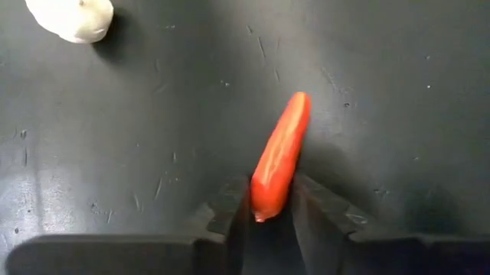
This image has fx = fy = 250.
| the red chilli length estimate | 56 millimetres. |
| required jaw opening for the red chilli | 14 millimetres. |
